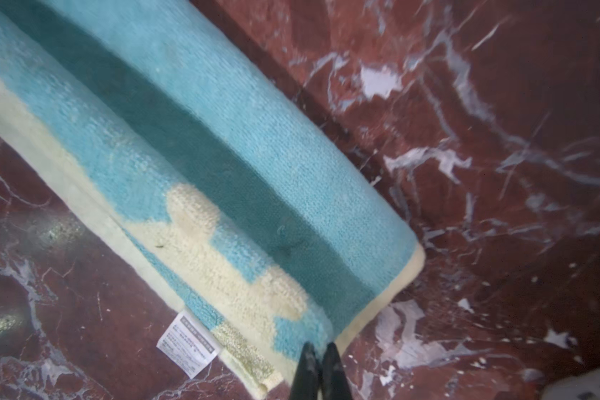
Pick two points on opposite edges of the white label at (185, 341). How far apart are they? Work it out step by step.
Real size ≈ 3.3 cm
Edge pixels: (169, 326), (208, 363)
Size in the image = √((208 − 169)² + (363 − 326)²) = 54 px
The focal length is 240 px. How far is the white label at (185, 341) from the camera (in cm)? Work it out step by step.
Depth = focal length × real size ÷ size in the image = 240 × 3.3 ÷ 54 = 14.7 cm
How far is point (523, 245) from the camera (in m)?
0.124
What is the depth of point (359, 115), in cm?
12.5
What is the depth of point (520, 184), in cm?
12.1
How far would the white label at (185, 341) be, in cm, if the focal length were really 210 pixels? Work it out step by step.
Depth = focal length × real size ÷ size in the image = 210 × 3.3 ÷ 54 = 12.8 cm
